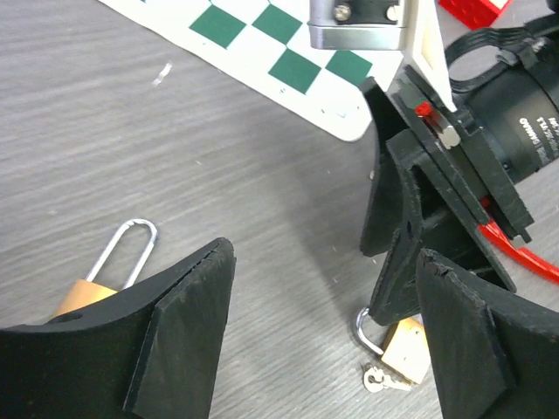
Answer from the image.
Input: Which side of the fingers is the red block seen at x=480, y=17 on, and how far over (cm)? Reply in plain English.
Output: It comes to 16.3 centimetres right.
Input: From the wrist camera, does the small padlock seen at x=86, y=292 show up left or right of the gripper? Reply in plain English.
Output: Left, that's it.
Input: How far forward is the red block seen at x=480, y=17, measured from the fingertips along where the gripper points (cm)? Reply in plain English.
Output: About 34.3 centimetres, forward only.
